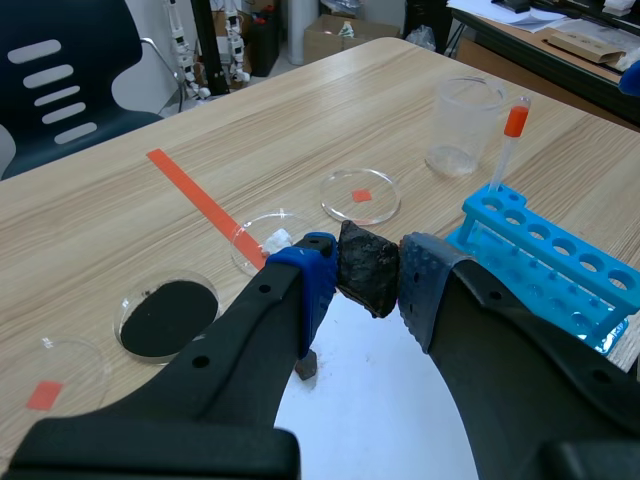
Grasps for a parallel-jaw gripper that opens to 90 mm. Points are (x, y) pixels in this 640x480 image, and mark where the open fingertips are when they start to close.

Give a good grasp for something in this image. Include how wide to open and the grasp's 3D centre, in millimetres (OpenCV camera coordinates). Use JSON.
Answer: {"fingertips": [[426, 104], [503, 121]], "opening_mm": 90, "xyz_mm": [166, -159, 463]}

